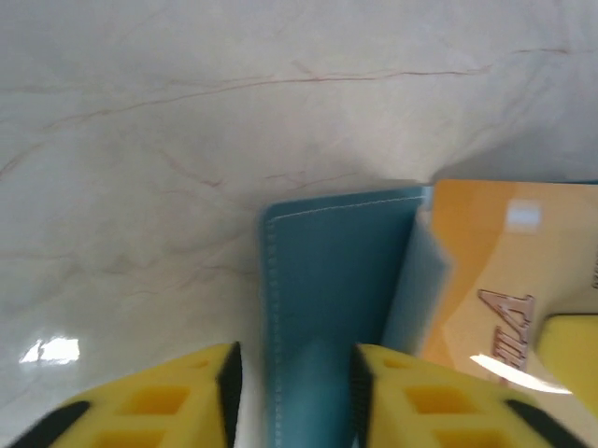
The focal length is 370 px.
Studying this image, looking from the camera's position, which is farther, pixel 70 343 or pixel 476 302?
pixel 476 302

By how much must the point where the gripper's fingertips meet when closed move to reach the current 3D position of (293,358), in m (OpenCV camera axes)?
(-0.001, 0.005, 0.019)

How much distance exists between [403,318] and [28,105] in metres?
0.112

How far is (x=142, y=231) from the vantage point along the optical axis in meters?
0.093

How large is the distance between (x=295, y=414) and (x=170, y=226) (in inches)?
2.80

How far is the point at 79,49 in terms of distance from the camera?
81mm

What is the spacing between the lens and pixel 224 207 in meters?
0.099

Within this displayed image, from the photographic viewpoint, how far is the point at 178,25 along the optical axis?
0.087 meters

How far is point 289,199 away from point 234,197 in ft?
0.051

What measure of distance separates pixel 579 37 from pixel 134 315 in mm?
173

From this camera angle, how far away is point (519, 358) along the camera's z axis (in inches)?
4.44

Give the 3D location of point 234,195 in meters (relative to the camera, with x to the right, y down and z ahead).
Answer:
(-0.016, -0.008, 0.099)

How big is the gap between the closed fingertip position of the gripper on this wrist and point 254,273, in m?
0.027

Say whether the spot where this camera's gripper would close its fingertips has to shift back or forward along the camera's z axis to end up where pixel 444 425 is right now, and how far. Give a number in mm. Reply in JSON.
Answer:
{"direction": "back", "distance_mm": 37}

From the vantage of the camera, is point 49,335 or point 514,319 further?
point 514,319

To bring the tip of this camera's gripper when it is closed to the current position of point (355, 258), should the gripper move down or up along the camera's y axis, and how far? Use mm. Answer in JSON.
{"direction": "up", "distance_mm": 25}

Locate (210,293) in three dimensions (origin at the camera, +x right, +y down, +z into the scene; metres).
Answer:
(-0.023, 0.019, 0.102)

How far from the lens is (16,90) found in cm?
7.9

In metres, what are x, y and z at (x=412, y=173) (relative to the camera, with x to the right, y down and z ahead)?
(0.038, -0.017, 0.116)

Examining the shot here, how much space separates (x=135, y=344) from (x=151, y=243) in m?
0.028

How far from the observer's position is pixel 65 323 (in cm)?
9.1

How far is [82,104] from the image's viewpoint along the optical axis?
8.3cm

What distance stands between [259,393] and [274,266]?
41mm

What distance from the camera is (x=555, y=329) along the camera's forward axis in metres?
0.107
